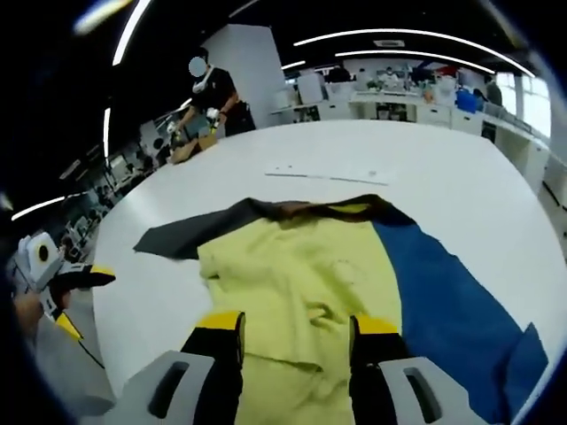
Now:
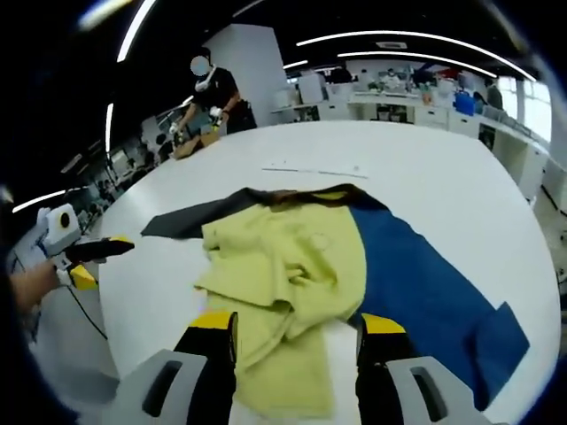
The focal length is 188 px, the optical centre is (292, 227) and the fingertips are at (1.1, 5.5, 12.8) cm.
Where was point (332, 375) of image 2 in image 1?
out of view
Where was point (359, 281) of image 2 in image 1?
[394, 320]
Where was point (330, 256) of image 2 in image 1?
[358, 289]
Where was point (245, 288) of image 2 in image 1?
[257, 335]
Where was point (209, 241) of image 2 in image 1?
[206, 267]
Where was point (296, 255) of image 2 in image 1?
[317, 289]
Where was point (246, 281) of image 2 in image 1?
[256, 328]
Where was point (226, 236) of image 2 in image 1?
[226, 263]
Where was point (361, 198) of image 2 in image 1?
[386, 212]
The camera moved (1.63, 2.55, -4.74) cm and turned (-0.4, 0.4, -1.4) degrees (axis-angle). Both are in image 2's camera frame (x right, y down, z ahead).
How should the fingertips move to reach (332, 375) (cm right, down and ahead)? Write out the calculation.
In image 1: out of view, so can't triangulate
Estimated depth: about 12.4 cm
Right of the camera: about 3.5 cm
Down from the camera: about 12.9 cm
From the fingertips = (right, down, depth) - fingertips = (3.5, 12.9, 12.4) - (1.1, 5.5, 12.8) = (2.4, 7.4, -0.4) cm
If I closed now, would that point be between the fingertips? no
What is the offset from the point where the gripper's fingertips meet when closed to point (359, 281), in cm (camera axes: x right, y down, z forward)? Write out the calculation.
In image 1: (394, 320)
Lens distortion: too large to triangulate
Estimated depth: about 17.8 cm
Right of the camera: about 6.8 cm
Down from the camera: about 5.5 cm
From the fingertips = (right, down, depth) - fingertips = (6.8, 5.5, 17.8) - (1.1, 5.5, 12.8) = (5.7, 0.0, 5.0) cm
If I closed now, would that point be between the fingertips? no
